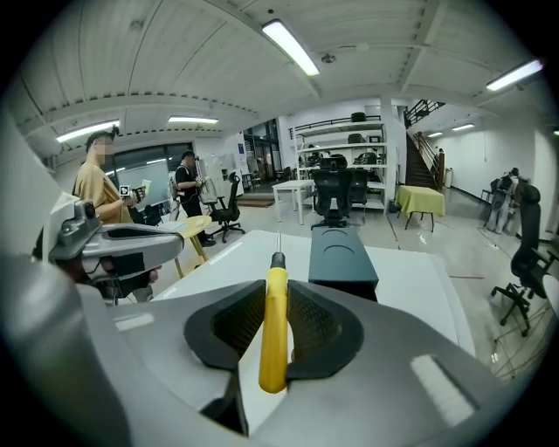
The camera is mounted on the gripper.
Question: Find the depth of the point at column 310, row 163. A rough figure will do. Write numbers in words.
Answer: Nine feet.

Question: How far from the camera would you say the point at column 270, row 224 is? A rough figure will do. Write numbers in words.
Answer: Nine feet.

Question: Which one is more distant from the lens: the point at column 181, row 230 or the point at column 294, row 182?
Answer: The point at column 294, row 182.

Question: Report the depth value at the point at column 250, row 134. A rough figure will do. Write numbers in words.
Answer: Eighteen feet.

